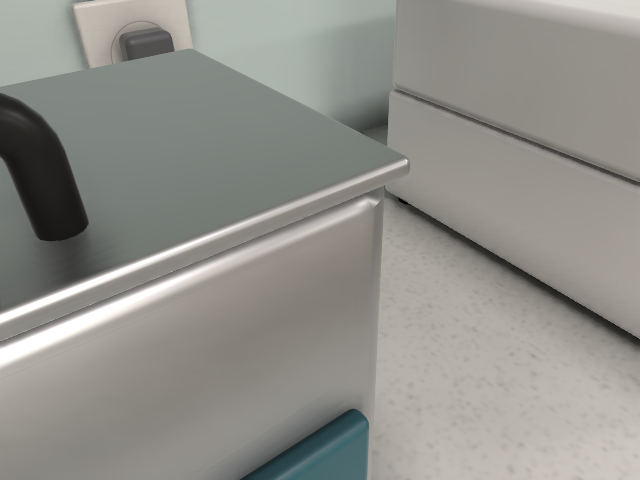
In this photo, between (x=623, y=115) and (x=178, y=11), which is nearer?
(x=623, y=115)

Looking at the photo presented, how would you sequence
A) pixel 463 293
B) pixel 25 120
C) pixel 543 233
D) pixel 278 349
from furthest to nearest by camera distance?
pixel 463 293 → pixel 543 233 → pixel 278 349 → pixel 25 120

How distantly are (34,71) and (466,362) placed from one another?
0.36 m

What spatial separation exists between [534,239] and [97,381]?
0.30m

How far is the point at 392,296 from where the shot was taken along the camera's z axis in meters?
0.37

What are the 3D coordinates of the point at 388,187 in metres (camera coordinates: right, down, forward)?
(0.060, -0.046, 0.464)

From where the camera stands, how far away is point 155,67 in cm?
22.4

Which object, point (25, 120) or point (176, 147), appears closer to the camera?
point (25, 120)

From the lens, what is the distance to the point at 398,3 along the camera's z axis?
377 millimetres

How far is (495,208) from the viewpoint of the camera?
371 mm

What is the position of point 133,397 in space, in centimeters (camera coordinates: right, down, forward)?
(-4.5, 3.8, 12.9)

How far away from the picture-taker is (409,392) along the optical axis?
30.0 cm

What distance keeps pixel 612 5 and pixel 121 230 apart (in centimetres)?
28.7

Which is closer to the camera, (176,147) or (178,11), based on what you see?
(176,147)

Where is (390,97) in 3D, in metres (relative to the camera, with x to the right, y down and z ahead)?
(0.056, -0.113, 0.419)

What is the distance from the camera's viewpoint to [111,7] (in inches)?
15.04

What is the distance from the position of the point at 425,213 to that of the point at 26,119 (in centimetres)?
37.8

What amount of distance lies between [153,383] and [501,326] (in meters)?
0.26

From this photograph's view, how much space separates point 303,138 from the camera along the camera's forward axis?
0.16m

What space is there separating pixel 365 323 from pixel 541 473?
153 millimetres

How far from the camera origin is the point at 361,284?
16.2 centimetres

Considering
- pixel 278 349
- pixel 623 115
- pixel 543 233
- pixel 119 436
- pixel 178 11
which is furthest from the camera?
pixel 178 11

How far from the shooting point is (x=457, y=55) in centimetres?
35.0
